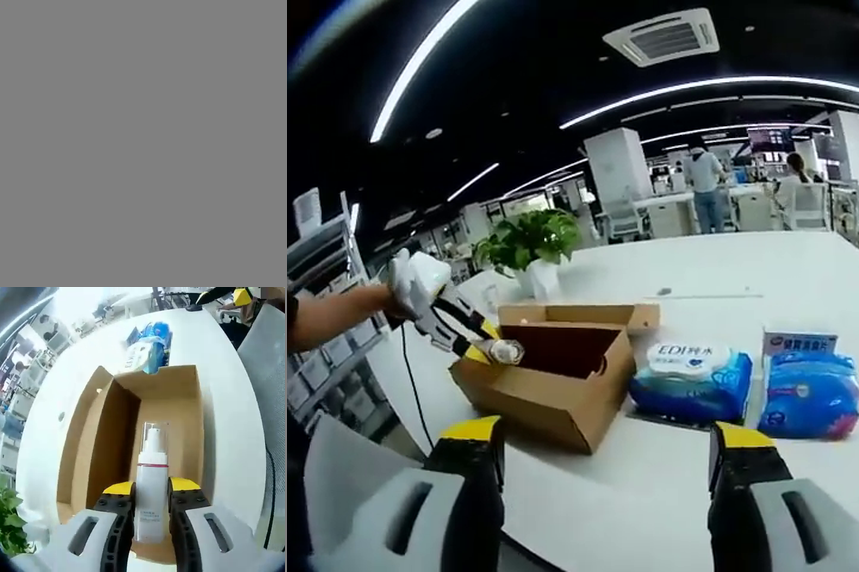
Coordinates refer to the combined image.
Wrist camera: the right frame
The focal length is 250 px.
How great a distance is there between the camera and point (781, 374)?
188 millimetres

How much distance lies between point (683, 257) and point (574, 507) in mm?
807

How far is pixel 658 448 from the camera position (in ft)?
0.77

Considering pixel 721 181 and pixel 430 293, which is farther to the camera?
pixel 721 181

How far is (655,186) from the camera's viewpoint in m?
5.07

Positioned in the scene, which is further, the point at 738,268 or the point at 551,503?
the point at 738,268

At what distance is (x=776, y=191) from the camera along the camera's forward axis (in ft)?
6.49

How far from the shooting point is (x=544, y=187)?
565.4 cm

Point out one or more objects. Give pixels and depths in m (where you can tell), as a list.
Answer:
- potted plant (535, 254): 0.808 m
- open cardboard box (554, 399)

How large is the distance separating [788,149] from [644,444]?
3539 mm

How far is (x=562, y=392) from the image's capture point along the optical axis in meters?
0.39

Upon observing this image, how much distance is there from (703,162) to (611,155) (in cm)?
317.0

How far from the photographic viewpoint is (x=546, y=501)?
8.26 inches

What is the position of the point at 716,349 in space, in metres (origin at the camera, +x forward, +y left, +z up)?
(0.261, -0.172, -0.076)

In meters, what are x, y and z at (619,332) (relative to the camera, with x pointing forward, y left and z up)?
(0.346, -0.064, -0.065)

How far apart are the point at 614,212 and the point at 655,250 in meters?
2.66

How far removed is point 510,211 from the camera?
558.5 cm

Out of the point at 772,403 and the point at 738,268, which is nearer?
the point at 772,403
